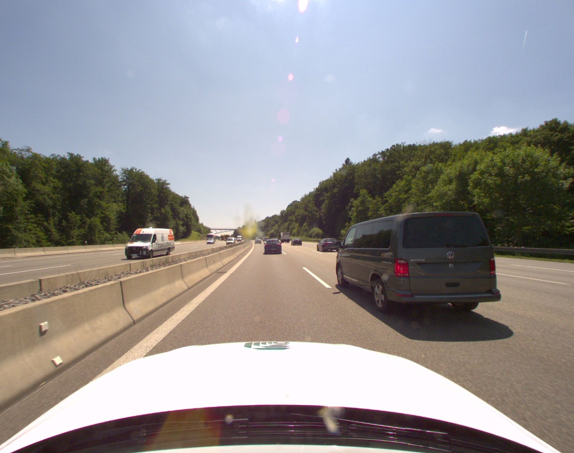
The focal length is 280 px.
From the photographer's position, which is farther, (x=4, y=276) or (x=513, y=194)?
(x=513, y=194)

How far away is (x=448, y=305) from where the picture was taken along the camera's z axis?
3856 millimetres

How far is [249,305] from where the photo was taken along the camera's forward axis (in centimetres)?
618

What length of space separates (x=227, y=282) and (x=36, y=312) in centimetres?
674

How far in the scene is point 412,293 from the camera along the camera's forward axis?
14.8 feet

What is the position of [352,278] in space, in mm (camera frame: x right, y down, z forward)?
(1712, 1369, 7538)

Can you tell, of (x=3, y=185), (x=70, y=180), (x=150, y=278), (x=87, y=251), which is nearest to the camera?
(x=150, y=278)

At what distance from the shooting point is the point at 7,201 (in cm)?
5135

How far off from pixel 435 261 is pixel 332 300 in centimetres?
316

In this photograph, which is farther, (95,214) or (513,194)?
(95,214)

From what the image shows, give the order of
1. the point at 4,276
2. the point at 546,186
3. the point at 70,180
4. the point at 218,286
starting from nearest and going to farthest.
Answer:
the point at 218,286 → the point at 4,276 → the point at 546,186 → the point at 70,180

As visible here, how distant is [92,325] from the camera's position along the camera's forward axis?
376 centimetres

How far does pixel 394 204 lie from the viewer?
54695 millimetres

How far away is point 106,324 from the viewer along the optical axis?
159 inches

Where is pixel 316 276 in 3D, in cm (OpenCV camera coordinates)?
(113, 196, 1111)

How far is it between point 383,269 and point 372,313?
3.08 feet

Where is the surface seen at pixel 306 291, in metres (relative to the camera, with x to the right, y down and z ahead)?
(0.53, 1.86, 7.97)

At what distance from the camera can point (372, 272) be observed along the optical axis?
6009mm

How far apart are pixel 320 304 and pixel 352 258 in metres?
1.74

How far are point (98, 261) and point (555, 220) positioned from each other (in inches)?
1733

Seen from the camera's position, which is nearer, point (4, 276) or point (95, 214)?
point (4, 276)

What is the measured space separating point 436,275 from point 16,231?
7103cm

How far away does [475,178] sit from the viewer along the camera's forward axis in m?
29.8
